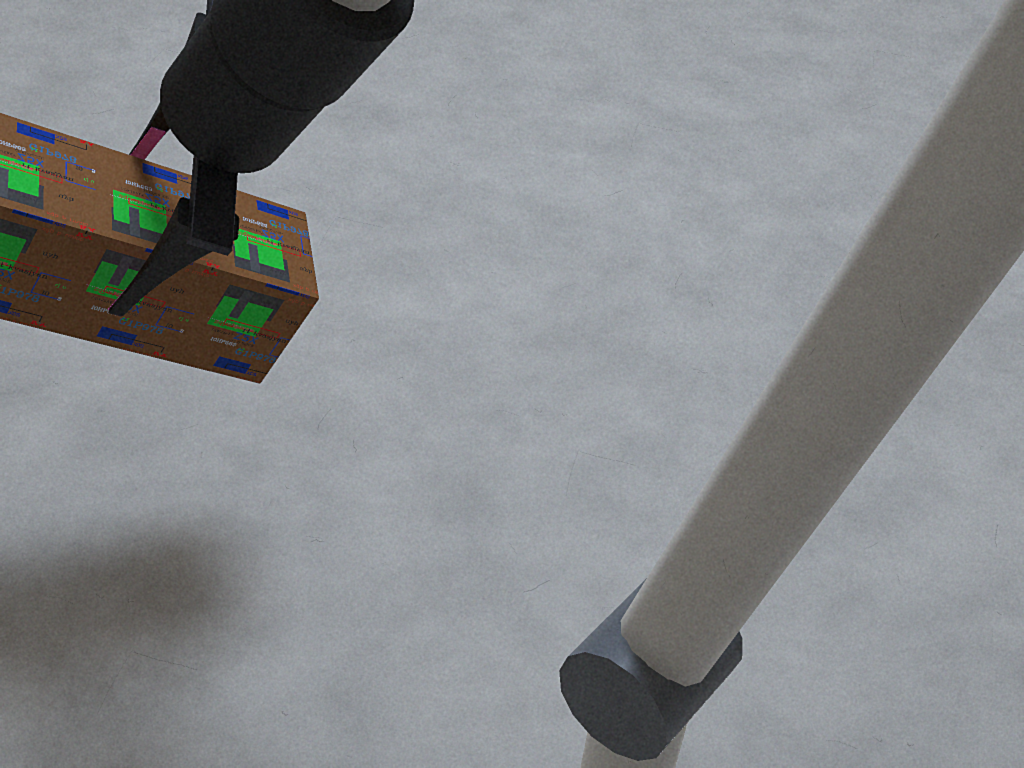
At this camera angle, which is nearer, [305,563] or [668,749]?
[668,749]

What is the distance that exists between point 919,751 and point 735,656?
25.6 centimetres

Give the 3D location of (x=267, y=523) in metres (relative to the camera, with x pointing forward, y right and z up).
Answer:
(0.893, -0.157, -0.090)

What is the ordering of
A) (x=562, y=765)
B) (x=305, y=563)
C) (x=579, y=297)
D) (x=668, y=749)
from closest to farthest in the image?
(x=668, y=749) → (x=562, y=765) → (x=305, y=563) → (x=579, y=297)

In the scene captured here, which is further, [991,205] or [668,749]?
[668,749]

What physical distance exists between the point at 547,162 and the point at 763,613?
0.532m

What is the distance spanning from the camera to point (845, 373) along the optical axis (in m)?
0.435

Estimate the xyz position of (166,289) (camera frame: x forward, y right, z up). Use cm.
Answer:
(71.1, -17.7, 4.8)

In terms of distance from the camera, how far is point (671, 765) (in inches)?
24.85

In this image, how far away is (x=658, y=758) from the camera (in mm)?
618

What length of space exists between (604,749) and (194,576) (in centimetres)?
33.4

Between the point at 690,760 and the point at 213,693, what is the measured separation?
27.3 centimetres

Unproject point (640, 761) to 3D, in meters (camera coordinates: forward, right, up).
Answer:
(0.616, 0.057, -0.167)

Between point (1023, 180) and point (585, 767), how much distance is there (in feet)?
1.231

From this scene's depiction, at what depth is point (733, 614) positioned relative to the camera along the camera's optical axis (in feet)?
1.758

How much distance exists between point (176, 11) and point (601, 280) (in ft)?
1.926

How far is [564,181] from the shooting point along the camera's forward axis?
123.4 cm

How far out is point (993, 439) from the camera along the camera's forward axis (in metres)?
1.017

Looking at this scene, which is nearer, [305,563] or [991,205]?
[991,205]

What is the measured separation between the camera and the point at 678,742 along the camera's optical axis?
620 mm

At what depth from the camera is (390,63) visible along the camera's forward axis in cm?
137.2

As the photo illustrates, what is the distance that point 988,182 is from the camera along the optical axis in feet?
1.229

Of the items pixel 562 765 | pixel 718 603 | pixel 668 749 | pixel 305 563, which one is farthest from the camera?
pixel 305 563
